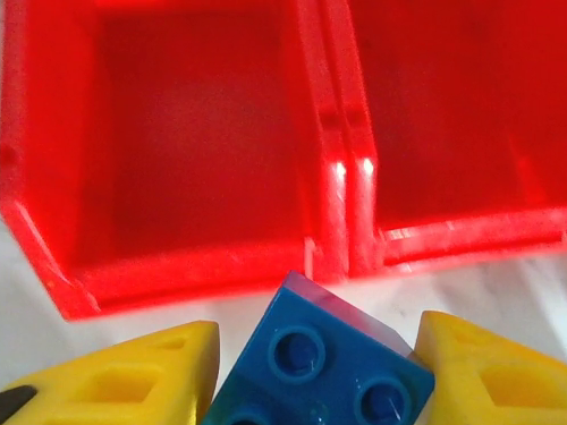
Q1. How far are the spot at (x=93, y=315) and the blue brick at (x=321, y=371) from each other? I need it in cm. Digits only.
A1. 15

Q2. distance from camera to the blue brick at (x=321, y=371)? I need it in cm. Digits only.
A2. 7

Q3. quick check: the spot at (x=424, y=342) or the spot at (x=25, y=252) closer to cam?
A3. spot at (x=424, y=342)

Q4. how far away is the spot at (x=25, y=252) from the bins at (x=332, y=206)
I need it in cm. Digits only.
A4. 11

